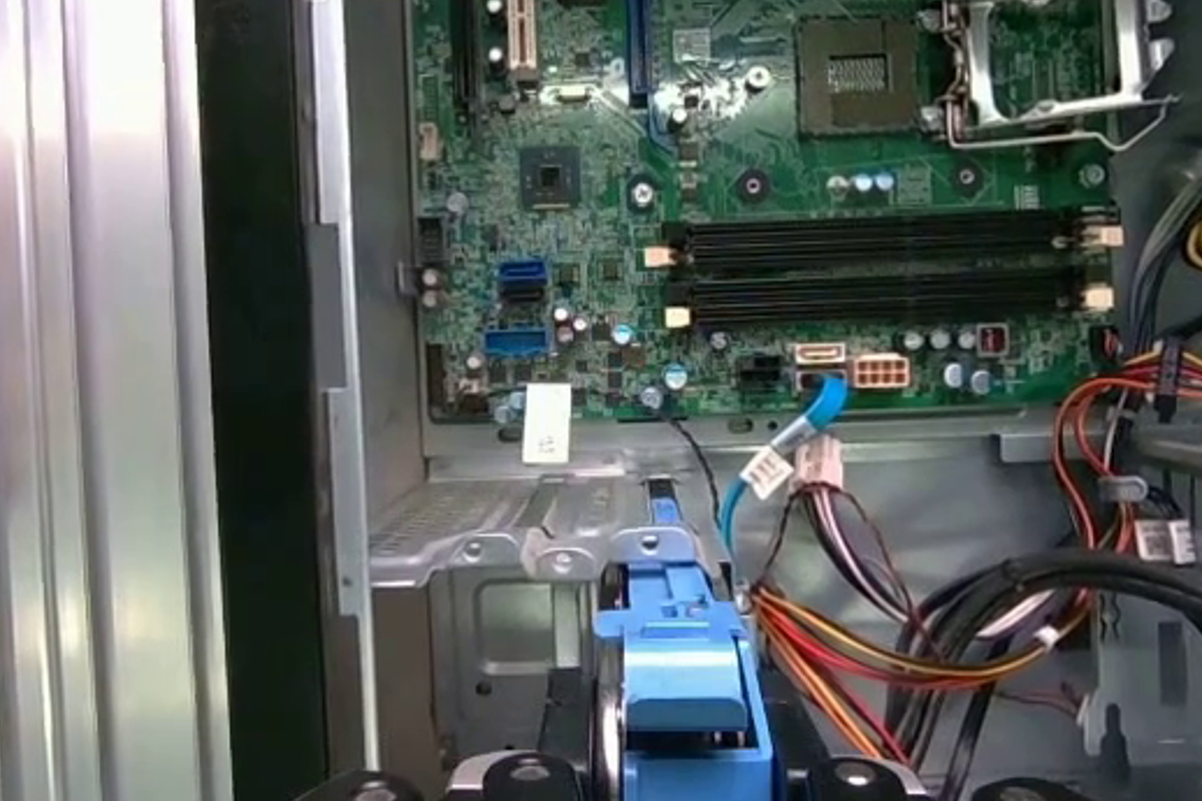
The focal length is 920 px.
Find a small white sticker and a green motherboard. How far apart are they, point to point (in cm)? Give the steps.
Small white sticker: at (546, 400), depth ≈ 27.1 cm
Green motherboard: at (706, 63), depth ≈ 32.4 cm
Offset across the image ≈ 12.8 cm
Depth offset = 32.4 - 27.1 = 5.3 cm
Straight-line distance = √(offset across the image² + depth offset²) = √(12.8² + 5.3²) = 13.9 cm
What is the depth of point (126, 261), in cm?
35.0
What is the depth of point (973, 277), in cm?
31.6
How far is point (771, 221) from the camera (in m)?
0.321
